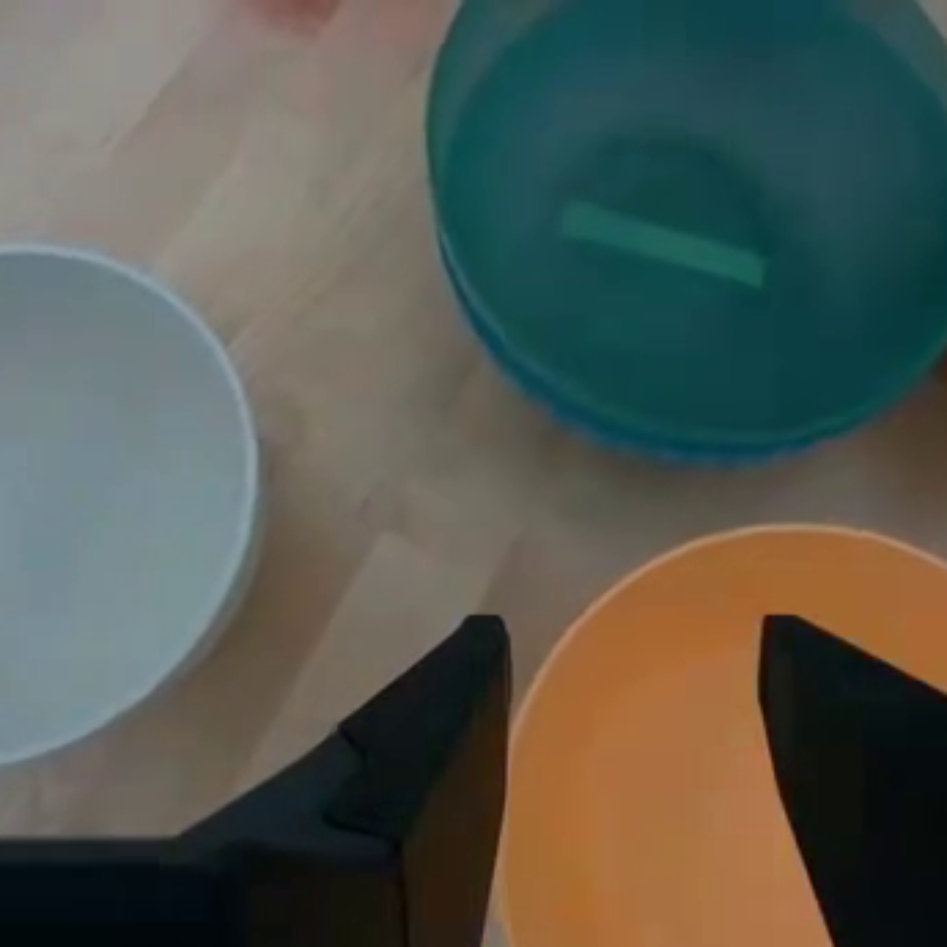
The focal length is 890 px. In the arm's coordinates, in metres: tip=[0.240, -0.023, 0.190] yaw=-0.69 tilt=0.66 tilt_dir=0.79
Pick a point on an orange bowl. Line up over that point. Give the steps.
Orange bowl: at (643, 756)
Where the gripper would land: (564, 732)
Gap right in the image ≈ 0.029 m
Gap up in the image ≈ -0.005 m
Image right, in the arm's axes = (cos(yaw), sin(yaw)) = (cos(-0.69), sin(-0.69)) = (0.771, -0.637)
Image up, in the arm's axes = (-sin(yaw), cos(yaw)) = (0.637, 0.771)
Move = gap right × image right + gap up × image up = 0.029 × (0.771, -0.637) + (-0.005) × (0.637, 0.771) = (0.019, -0.022) m
New position = tip + move = (0.240, -0.023) + (0.019, -0.022) = (0.259, -0.045) m
Distance to move = √(0.019² + (-0.022)²) = 0.029 m
Lined up already (within 0.02 m)? 0.029 ≥ 0.02, so no
